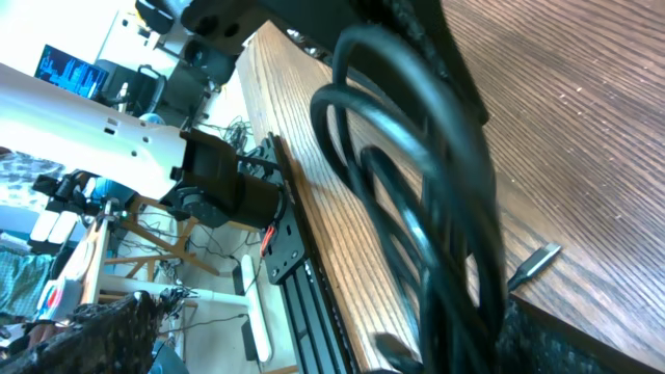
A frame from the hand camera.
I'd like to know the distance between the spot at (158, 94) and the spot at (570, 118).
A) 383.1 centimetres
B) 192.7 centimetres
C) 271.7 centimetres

A

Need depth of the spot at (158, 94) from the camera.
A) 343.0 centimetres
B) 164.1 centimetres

A

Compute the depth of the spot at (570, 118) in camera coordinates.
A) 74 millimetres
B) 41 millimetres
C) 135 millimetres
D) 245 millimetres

D

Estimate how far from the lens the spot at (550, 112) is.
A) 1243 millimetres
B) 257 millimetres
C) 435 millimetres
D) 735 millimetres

B

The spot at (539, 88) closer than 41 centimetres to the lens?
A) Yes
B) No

A

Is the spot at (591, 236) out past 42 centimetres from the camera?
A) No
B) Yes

A

